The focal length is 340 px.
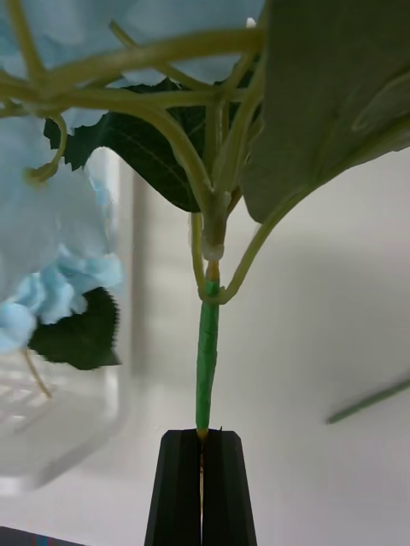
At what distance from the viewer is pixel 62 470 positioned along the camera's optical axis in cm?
25.2

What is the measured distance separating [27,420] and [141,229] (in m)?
0.201

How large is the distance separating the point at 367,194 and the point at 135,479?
356 millimetres

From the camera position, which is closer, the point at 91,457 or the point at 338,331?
the point at 338,331

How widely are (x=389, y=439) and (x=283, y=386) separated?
99mm

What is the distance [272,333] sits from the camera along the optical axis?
0.301 meters

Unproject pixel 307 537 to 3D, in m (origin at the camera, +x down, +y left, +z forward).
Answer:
(0.248, -0.097, 0.310)

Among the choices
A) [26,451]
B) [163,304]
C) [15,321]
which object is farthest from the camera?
[163,304]

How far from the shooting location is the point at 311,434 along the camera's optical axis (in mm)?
301

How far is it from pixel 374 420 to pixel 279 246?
0.561ft

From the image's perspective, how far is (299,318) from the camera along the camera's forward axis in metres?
0.294

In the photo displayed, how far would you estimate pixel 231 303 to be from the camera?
0.307 metres

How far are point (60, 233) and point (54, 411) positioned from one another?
6.94 inches

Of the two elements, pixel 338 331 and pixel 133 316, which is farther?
pixel 133 316

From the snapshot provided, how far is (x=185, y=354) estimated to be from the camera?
32.1 centimetres

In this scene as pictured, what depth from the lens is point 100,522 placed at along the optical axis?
14.28 inches

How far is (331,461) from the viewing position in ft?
0.979

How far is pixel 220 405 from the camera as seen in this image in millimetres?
318

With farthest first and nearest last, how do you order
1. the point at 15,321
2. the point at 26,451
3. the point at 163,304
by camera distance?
the point at 163,304
the point at 26,451
the point at 15,321

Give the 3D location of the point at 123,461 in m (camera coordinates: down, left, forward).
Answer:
(0.199, 0.084, 0.349)

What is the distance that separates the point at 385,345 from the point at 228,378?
0.139 m

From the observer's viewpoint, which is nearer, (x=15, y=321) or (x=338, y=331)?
(x=15, y=321)

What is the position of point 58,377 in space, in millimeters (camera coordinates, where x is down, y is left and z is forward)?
(107, 148, 341)
